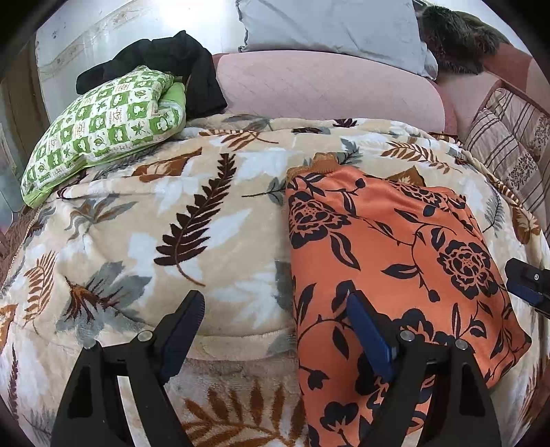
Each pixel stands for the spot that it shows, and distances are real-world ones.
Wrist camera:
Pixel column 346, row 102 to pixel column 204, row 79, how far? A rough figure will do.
13in.
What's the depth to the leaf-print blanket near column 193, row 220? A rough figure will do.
10in.
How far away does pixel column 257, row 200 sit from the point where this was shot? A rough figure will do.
11in.
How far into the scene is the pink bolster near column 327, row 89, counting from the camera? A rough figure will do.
15in.
